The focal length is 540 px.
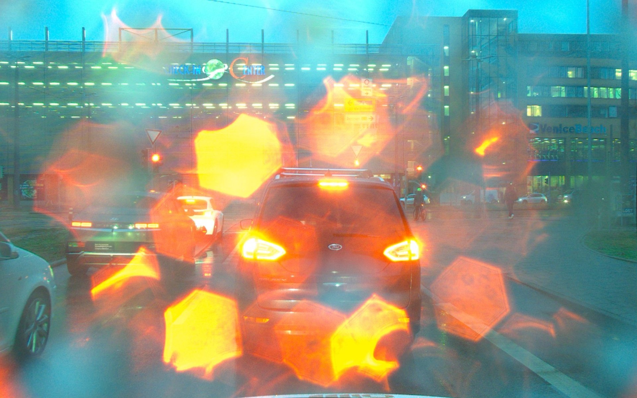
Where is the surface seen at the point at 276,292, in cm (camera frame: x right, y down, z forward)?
(-41, 80, 468)

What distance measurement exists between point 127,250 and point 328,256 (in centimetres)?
610

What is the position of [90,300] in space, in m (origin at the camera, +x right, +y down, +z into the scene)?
(-4.13, 1.77, 9.47)

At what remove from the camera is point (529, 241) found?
15.5 m

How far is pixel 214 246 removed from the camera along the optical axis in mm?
17805

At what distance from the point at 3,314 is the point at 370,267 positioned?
3.00 metres

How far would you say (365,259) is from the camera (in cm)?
474

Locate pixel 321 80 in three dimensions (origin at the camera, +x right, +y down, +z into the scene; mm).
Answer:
(-118, -5550, 26938)

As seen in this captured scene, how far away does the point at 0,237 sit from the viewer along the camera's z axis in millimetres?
4301

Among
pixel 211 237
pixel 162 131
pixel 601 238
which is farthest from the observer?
pixel 162 131

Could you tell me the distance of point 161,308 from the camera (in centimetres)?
975

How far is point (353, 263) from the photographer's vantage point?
4.69 metres

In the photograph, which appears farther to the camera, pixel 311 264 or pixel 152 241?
pixel 152 241

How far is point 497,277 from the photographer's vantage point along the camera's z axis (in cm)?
998

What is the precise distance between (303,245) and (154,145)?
22.4 meters

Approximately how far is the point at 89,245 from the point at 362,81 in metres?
19.6

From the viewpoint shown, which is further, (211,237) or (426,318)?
(211,237)

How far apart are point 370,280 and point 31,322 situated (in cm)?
305

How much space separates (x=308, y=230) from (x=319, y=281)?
432mm

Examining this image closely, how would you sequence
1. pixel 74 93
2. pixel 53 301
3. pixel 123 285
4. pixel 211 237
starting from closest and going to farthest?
1. pixel 53 301
2. pixel 123 285
3. pixel 211 237
4. pixel 74 93

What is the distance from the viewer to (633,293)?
7.93 meters

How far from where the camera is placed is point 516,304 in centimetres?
791
